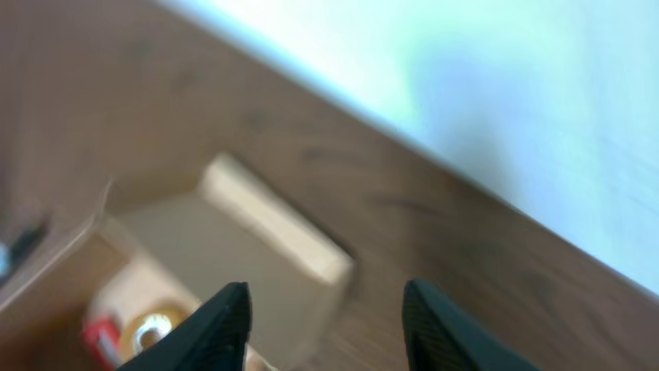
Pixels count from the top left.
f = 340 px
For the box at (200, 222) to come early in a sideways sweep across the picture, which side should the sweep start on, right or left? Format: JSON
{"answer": "left"}

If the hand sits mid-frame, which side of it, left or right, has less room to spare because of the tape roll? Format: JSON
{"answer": "left"}

